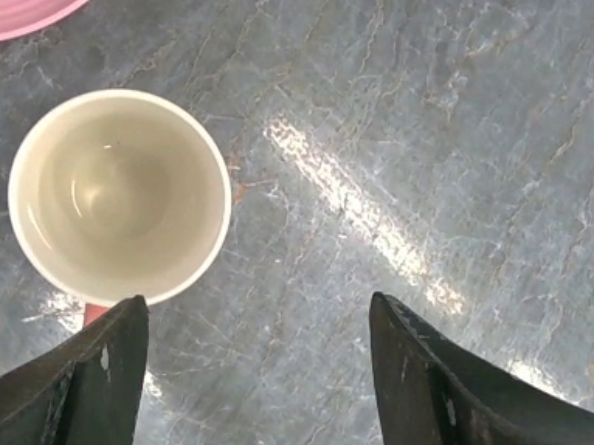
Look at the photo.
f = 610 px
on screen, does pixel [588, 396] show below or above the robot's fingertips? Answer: below
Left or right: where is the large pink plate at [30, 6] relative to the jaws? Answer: left
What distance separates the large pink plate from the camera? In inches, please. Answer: 11.3
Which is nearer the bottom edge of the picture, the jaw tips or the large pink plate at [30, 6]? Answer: the jaw tips
